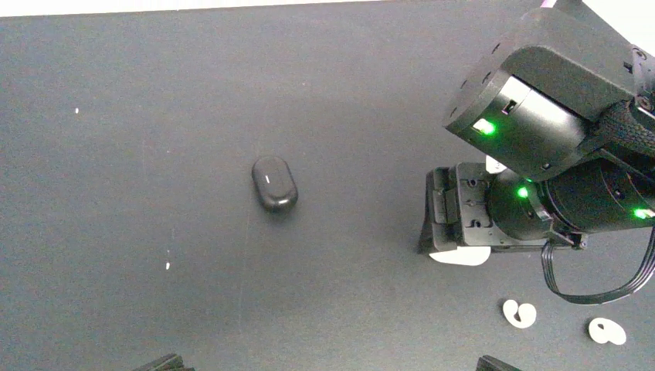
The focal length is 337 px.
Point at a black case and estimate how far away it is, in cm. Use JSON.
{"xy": [274, 183], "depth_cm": 33.9}
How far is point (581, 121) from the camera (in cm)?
15.4
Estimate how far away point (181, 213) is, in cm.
33.4
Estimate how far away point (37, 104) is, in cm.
38.3
